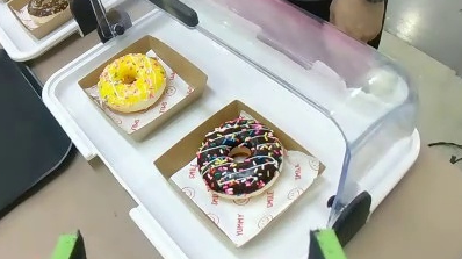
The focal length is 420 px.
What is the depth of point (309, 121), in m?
0.490
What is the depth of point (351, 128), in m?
0.273
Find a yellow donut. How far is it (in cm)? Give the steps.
Location: (131, 84)
Opposite edges: (98, 87), (164, 79)
Size in pixels = √((164 - 98)² + (87 - 79)²) = 66 px
Physical size ≈ 9.1 cm
Distance from the camera = focal length × physical size / size in pixels = 420 × 9.1 / 66 = 57.9 cm
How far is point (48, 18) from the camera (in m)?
0.732
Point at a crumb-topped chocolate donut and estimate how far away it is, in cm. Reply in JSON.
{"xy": [52, 0], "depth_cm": 75.1}
